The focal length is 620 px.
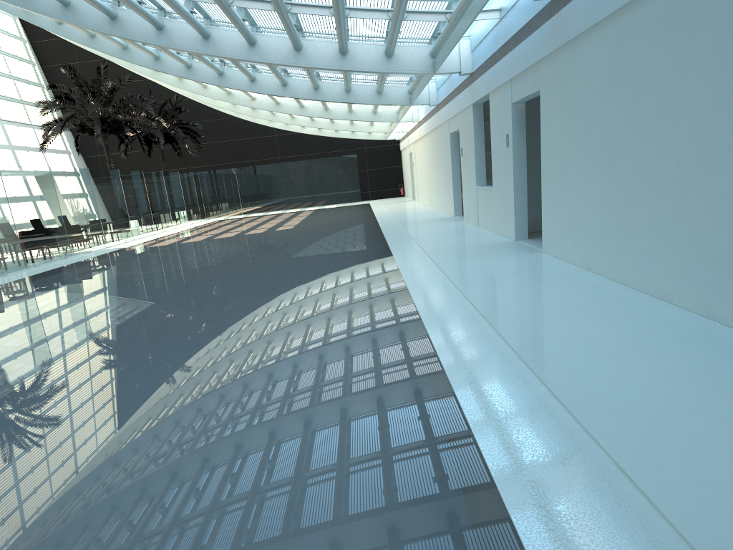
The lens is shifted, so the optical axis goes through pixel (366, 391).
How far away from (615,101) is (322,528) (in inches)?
227

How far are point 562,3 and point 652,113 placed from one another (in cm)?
285

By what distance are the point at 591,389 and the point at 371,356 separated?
1943 mm

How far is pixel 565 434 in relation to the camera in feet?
10.7

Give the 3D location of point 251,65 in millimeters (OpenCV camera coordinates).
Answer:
(-3400, -9635, 18472)

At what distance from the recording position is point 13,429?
437 centimetres

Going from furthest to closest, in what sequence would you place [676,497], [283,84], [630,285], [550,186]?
[283,84] > [550,186] > [630,285] > [676,497]

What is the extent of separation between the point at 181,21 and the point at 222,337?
9.89 metres

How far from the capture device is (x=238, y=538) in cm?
267

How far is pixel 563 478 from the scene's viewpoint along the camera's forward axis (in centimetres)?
284

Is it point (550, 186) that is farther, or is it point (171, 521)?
point (550, 186)

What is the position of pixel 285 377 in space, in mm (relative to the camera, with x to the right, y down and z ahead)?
(-631, -104, 4849)

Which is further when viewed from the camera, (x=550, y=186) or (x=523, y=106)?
(x=523, y=106)

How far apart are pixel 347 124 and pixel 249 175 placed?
819 centimetres

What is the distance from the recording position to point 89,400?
15.8 feet

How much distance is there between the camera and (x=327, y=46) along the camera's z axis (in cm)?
1310

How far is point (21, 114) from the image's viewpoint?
103 ft

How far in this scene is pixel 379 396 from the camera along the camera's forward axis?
4210 millimetres

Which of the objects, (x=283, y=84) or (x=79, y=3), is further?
(x=283, y=84)

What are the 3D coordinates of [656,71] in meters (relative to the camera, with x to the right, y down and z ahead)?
(2.53, -2.79, 5.44)

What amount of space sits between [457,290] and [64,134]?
36.1 m

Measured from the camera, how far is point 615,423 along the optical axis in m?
3.28

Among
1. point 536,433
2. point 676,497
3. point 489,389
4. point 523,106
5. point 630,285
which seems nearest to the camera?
point 676,497
